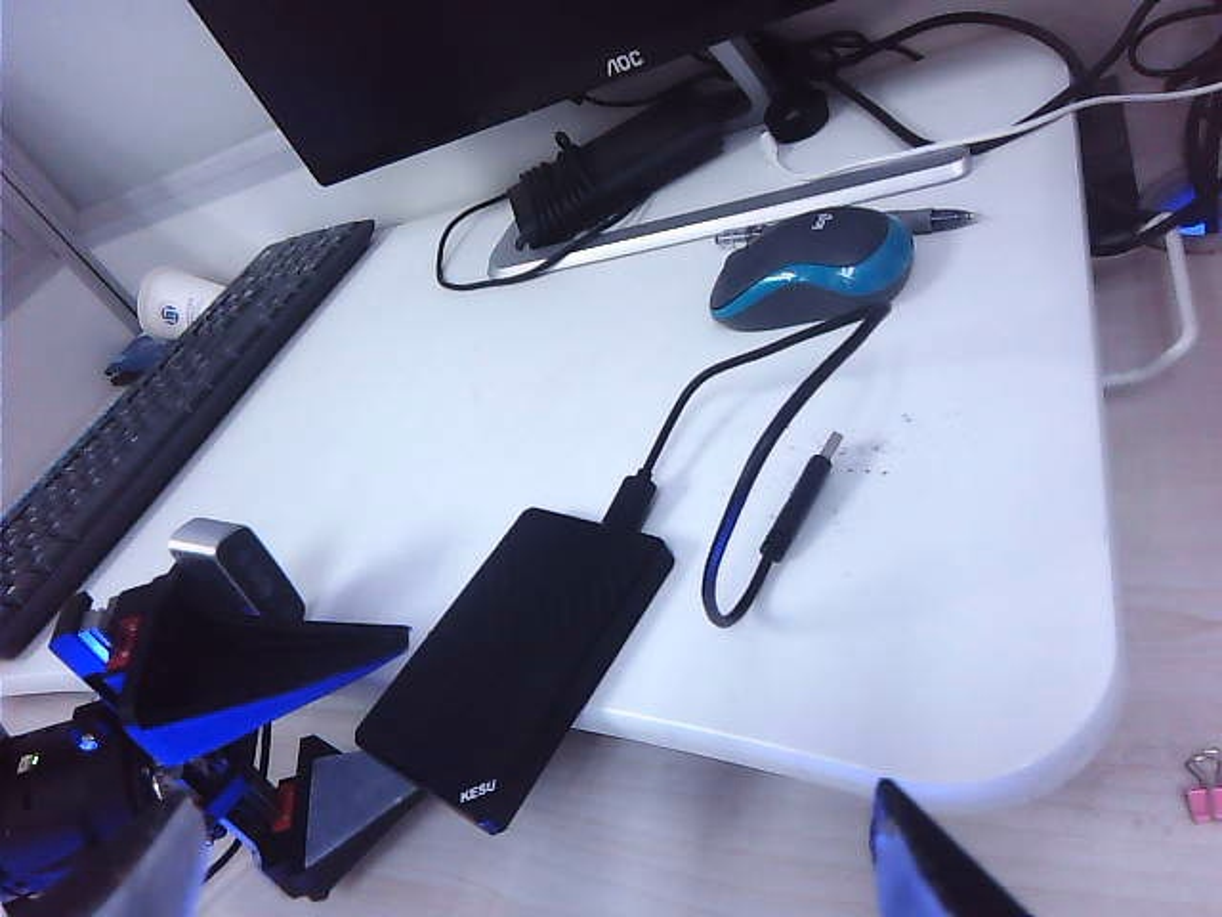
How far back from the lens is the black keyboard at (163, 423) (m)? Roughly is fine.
0.61
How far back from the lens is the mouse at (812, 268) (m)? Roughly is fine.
0.38
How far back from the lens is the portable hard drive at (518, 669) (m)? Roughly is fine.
0.32
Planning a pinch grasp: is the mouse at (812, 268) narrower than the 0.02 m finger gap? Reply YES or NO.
NO
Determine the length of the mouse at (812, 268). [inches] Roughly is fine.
4
